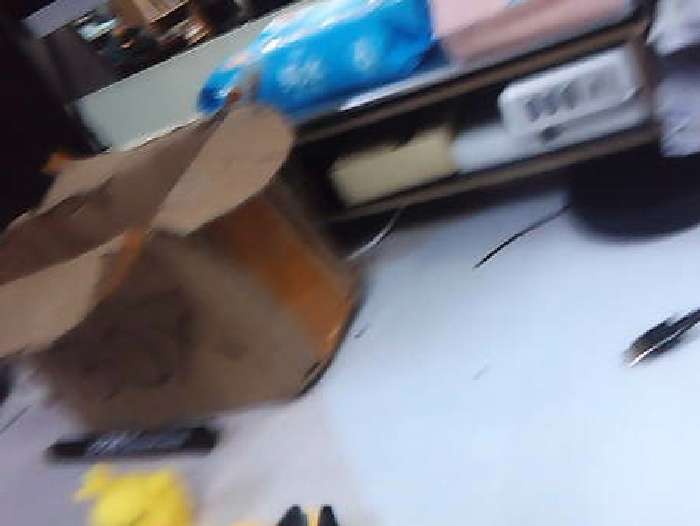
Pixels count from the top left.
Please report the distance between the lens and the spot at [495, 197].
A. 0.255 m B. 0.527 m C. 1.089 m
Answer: B. 0.527 m
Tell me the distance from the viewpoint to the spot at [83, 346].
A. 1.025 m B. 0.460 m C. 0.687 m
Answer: B. 0.460 m
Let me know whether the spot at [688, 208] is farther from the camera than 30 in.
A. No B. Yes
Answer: A. No
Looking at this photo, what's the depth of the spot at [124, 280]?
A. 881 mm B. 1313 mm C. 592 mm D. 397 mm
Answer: D. 397 mm
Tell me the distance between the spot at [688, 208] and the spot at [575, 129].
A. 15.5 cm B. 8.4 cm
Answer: B. 8.4 cm
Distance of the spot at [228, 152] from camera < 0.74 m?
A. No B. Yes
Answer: B. Yes
